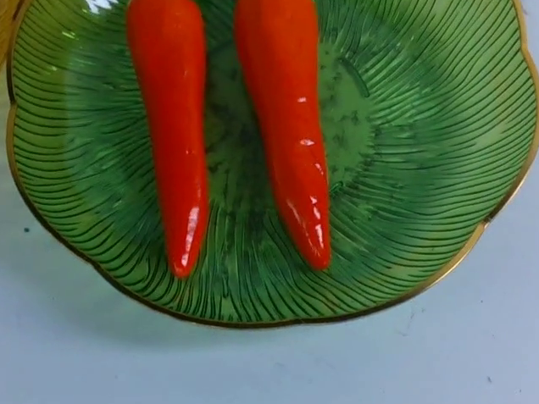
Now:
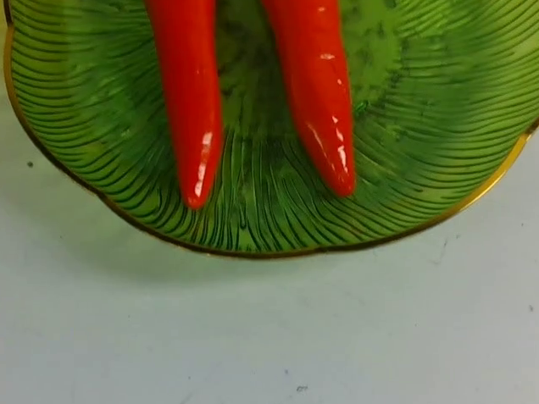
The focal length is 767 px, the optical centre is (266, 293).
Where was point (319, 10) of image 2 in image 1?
[300, 100]
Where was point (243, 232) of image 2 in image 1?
[225, 301]
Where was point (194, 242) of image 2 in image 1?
[180, 310]
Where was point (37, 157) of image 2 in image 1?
[34, 225]
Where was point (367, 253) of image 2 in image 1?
[340, 326]
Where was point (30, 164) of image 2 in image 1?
[26, 230]
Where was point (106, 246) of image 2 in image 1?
[95, 310]
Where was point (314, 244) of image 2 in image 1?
[291, 315]
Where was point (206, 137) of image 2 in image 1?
[193, 211]
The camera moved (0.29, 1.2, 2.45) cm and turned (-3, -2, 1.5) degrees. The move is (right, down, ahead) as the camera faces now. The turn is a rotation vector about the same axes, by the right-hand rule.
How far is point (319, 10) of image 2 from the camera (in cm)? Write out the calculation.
Same point in image 1: (300, 100)
Lens distortion: small
With the camera's turn undone = (300, 100) rotated by (3, 2, -1.5) degrees = (322, 55)
Disparity in y = 55 - 10 = 45 px
Pixels from centre = 55 - 293 = -238 px
Depth = (focal length × move down - pixels from centre × move ahead) / disparity = (767 × 1.2 - (-238) × 2.45) / 45 = (920.4 - (-583.1)) / 45 = 1503.5 / 45 = 33.4 cm
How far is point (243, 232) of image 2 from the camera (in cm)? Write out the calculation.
Same point in image 1: (225, 301)
Lens distortion: small
With the camera's turn undone = (225, 301) rotated by (3, 2, -1.5) degrees = (251, 262)
Disparity in y = 262 - 232 = 30 px
Pixels from centre = 262 - 293 = -31 px
Depth = (focal length × move down - pixels from centre × move ahead) / disparity = (767 × 1.2 - (-31) × 2.45) / 30 = (920.4 - (-75.95)) / 30 = 996.35 / 30 = 33.2 cm
